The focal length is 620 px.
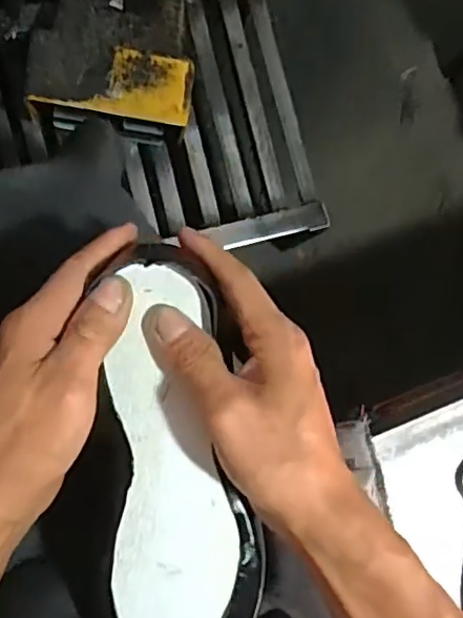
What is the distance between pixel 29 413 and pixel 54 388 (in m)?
0.016

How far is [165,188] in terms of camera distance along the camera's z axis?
102.9 centimetres

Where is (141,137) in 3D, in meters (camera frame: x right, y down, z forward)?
(-0.148, -0.280, 1.023)

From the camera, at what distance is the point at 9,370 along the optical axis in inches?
11.41

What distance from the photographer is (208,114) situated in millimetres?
1057

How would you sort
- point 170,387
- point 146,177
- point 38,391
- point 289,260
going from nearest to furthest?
point 38,391
point 170,387
point 146,177
point 289,260

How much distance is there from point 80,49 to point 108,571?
75.0cm

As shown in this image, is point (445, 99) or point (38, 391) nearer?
point (38, 391)

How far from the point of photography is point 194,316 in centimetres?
33.1

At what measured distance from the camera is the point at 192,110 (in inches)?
41.41

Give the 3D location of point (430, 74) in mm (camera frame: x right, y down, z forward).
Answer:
(422, -497, 1364)

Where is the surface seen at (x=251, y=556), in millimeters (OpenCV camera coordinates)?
(11, 138, 343)

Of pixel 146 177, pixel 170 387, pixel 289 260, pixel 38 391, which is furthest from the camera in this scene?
pixel 289 260

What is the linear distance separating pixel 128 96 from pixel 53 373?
2.207 ft

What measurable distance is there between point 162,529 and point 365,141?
3.928ft

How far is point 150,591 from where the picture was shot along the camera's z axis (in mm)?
338

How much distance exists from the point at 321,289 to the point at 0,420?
1070 mm

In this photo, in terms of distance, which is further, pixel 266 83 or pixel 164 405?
pixel 266 83

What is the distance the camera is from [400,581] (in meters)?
0.287

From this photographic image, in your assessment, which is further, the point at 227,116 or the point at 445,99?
the point at 445,99

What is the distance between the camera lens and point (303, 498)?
11.45 inches

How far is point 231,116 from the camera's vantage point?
1.064 m

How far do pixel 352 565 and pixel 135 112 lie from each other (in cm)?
73.7
